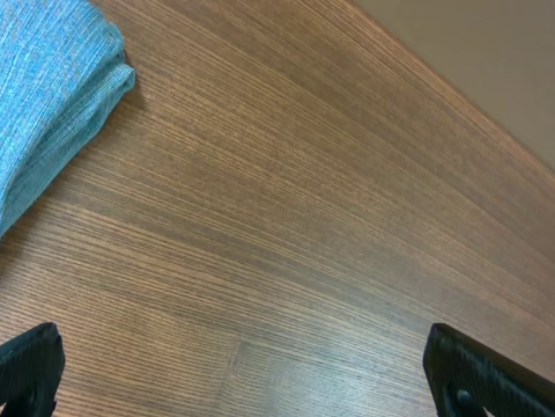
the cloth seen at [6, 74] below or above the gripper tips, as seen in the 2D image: Above.
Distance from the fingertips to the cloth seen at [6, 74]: 6.3 in.
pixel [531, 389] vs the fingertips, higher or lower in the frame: Lower.
